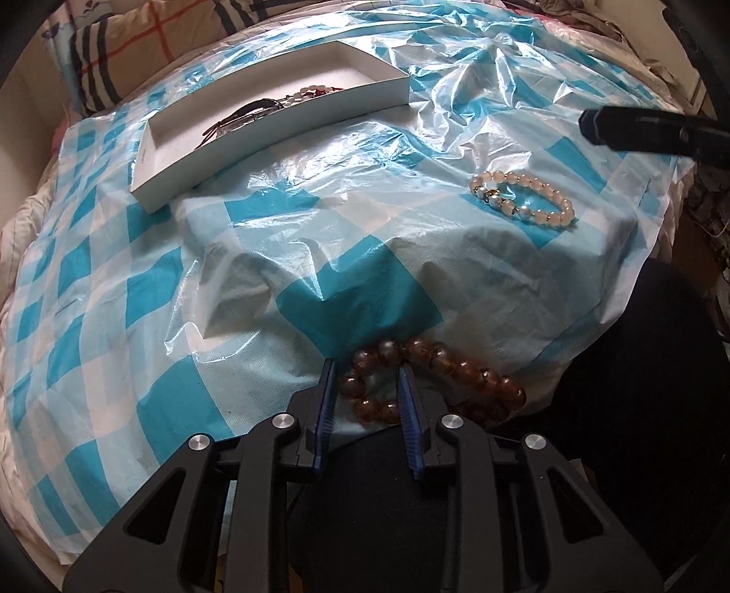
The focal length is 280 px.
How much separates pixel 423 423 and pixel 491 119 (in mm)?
244

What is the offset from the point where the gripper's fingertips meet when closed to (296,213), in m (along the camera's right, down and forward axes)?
(-0.038, -0.083, 0.024)

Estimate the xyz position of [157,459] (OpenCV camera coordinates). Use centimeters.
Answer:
(-10.8, 8.6, 10.0)

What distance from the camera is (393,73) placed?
233mm

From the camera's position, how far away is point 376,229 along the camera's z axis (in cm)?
12.2

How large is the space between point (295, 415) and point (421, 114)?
27.1cm

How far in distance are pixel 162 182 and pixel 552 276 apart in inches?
11.51

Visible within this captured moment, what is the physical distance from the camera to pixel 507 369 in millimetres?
106

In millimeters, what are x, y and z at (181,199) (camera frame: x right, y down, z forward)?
(-164, -88, 205)

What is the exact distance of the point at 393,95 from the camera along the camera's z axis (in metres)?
0.23

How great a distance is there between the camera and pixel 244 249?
13.1 cm

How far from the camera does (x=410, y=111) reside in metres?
0.23

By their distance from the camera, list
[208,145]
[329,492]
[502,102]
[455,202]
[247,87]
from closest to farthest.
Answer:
1. [329,492]
2. [455,202]
3. [208,145]
4. [502,102]
5. [247,87]

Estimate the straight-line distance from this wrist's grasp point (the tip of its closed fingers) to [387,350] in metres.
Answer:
0.02

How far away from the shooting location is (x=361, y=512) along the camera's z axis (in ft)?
0.27

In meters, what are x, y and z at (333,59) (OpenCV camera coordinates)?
(-0.043, -0.341, 0.295)

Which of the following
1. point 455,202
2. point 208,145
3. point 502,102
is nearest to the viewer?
point 455,202

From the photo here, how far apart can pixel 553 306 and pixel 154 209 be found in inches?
12.32

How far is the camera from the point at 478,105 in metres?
0.22

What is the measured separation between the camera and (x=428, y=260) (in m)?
0.11

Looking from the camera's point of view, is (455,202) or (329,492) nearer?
(329,492)

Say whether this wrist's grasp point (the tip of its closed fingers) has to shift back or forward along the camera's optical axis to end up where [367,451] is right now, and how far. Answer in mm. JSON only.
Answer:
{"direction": "back", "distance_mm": 24}

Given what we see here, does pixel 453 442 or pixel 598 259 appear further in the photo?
pixel 598 259

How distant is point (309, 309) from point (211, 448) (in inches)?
2.77

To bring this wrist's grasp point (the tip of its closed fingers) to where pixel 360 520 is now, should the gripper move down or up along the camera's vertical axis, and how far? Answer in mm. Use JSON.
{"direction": "down", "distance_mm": 48}

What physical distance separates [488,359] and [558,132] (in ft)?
0.75

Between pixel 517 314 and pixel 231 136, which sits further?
pixel 231 136
